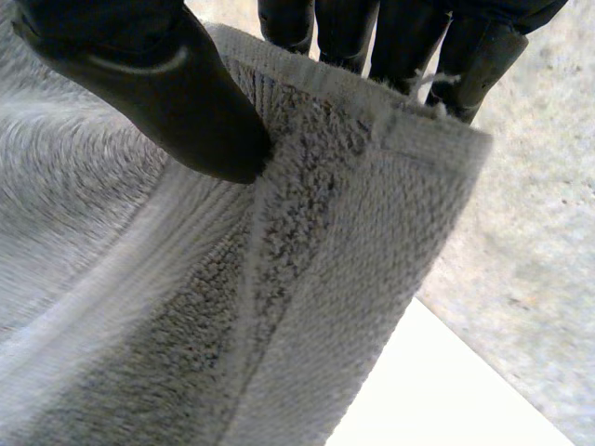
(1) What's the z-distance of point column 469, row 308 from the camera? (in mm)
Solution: 596mm.
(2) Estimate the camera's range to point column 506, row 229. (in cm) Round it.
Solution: 55cm.
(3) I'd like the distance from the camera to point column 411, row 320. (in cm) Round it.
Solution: 59cm.
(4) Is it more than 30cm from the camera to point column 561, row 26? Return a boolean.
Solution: True
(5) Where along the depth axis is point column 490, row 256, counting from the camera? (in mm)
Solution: 571mm.
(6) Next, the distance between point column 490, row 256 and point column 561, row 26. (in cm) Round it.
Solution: 33cm.
